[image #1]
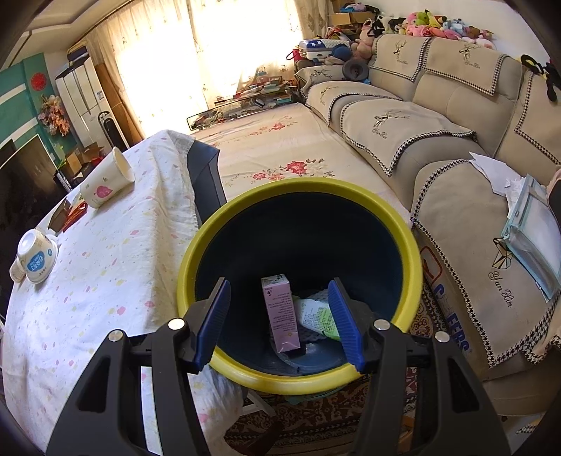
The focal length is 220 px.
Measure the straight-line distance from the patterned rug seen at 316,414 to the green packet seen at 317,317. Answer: roughly 54.3 cm
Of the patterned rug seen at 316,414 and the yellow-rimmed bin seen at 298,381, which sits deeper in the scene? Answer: I think the patterned rug.
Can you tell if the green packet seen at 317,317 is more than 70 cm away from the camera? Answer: no
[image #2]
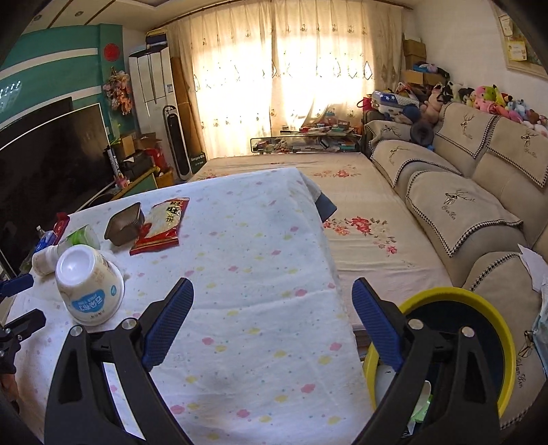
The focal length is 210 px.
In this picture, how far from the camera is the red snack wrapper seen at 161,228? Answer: Roughly 26.0 cm.
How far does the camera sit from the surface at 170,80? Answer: The camera is 183.0 cm from the surface at 170,80.
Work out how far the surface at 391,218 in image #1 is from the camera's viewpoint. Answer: About 19.3 cm.
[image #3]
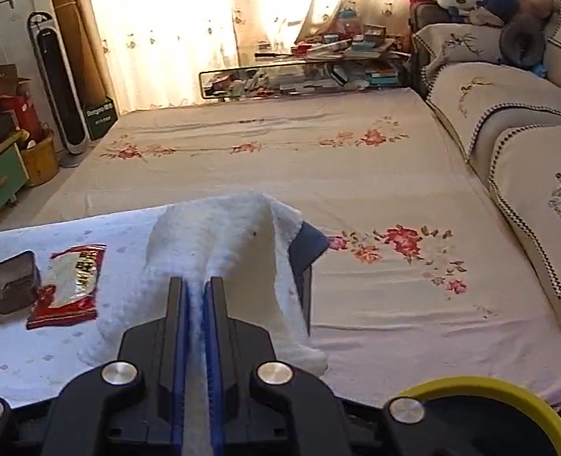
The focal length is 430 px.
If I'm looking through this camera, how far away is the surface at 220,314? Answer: I'd say 10.2 cm.
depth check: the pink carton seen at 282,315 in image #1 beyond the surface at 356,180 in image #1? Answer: no
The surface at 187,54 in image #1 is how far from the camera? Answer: It's 173.5 cm away.
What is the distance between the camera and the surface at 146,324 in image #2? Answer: The depth is 7.0 cm.
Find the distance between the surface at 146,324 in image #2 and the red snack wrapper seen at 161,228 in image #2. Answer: About 21.7 cm.
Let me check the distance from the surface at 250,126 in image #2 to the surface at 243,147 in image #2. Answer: Roughly 30.5 cm.
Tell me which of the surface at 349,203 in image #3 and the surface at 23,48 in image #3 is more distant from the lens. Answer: The surface at 23,48 in image #3 is farther.
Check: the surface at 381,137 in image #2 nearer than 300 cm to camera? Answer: yes
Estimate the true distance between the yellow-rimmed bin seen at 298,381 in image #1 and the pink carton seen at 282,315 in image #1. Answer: About 18.5 cm.
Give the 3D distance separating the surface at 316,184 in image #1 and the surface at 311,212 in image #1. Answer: I get 3.8 cm.
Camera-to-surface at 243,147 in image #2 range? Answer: 263.6 cm or so.
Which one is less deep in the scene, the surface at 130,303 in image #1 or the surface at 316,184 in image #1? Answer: The surface at 130,303 in image #1 is closer to the camera.
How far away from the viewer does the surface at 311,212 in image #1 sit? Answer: I'd estimate 27.2 cm.
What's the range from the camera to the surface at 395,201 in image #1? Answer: About 82.2 cm.
